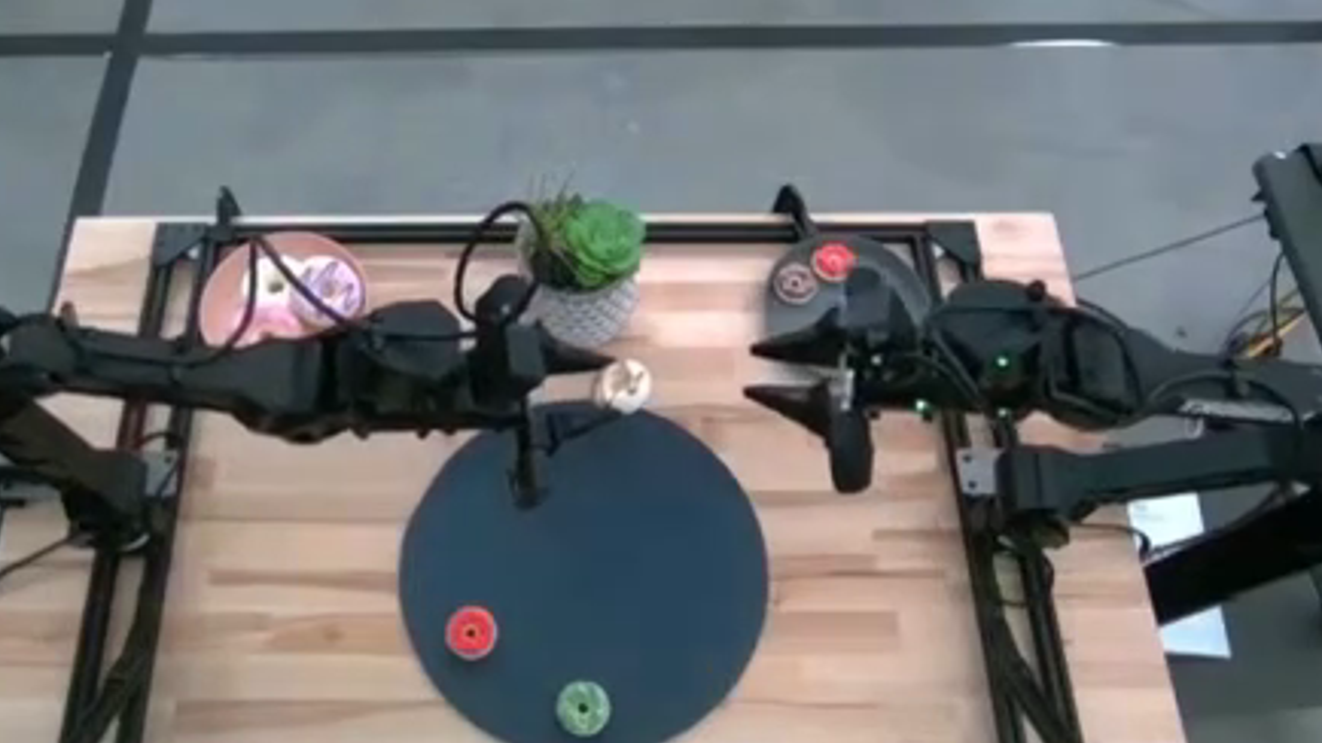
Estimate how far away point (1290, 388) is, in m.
0.690
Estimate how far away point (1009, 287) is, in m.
0.661
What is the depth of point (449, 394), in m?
0.745
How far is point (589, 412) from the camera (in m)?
0.780
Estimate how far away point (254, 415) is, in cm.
71.6
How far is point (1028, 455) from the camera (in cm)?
91.5
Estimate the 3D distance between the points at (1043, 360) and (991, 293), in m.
0.070
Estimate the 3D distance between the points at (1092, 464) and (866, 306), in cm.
34.1
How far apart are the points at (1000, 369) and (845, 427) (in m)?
0.112
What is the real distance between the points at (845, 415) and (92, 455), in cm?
65.1
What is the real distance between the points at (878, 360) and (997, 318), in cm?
8.2
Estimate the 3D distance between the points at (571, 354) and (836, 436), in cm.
21.8
